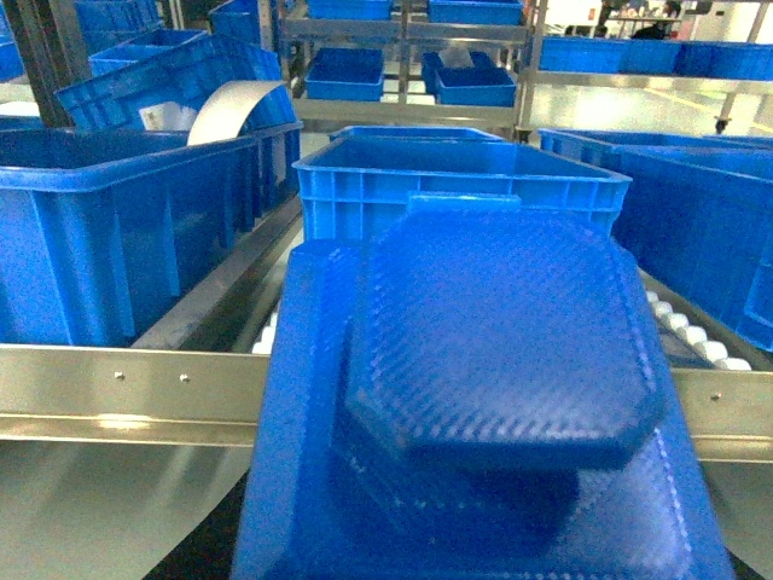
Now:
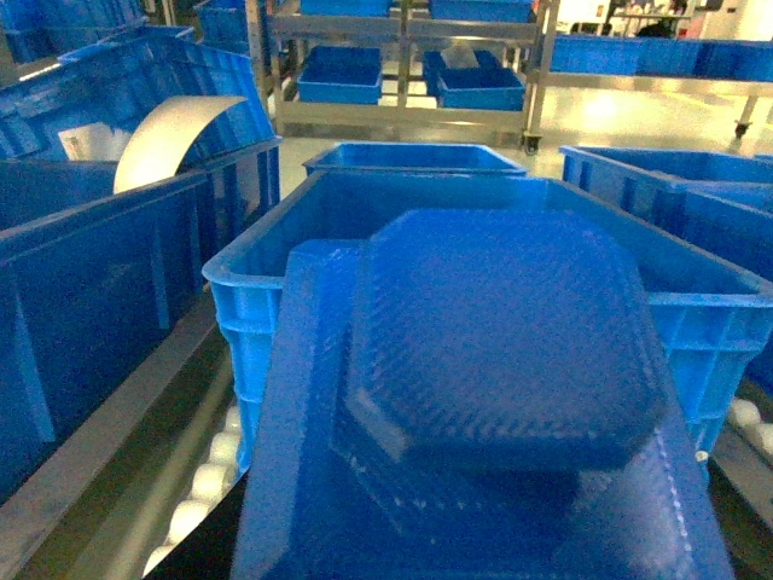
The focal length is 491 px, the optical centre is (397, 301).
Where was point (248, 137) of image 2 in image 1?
[278, 118]
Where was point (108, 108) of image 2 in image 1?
[178, 90]
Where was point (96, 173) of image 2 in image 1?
[171, 139]
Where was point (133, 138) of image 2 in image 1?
[202, 111]
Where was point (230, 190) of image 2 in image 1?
[267, 158]
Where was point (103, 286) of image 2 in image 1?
[200, 204]
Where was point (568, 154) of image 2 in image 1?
[543, 134]
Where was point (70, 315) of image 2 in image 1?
[185, 217]
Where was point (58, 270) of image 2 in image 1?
[182, 183]
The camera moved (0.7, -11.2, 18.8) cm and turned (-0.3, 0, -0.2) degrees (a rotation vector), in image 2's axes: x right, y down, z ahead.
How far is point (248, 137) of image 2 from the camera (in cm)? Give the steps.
Match in image 1: (278, 118)
Lens distortion: small
Corrected for the turn = (278, 118) rotated by (0.3, 0, 0.2) degrees = (278, 115)
Disparity in x = 278 - 248 = 30 px
Pixels from centre = 278 - 397 = -119 px
Depth = (focal length * move right - pixels from centre * move ahead) / disparity = (491 * 0.7 - (-119) * 18.8) / 30 = (343.7 - (-2237.2)) / 30 = 2580.9 / 30 = 86.0 cm
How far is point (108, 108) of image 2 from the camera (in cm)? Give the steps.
Match in image 1: (178, 90)
Lens distortion: small
Corrected for the turn = (178, 90) rotated by (0.3, 0, 0.2) degrees = (178, 86)
Disparity in x = 178 - 108 = 70 px
Pixels from centre = 178 - 397 = -219 px
Depth = (focal length * move right - pixels from centre * move ahead) / disparity = (491 * 0.7 - (-219) * 18.8) / 70 = (343.7 - (-4117.2)) / 70 = 4460.9 / 70 = 63.7 cm
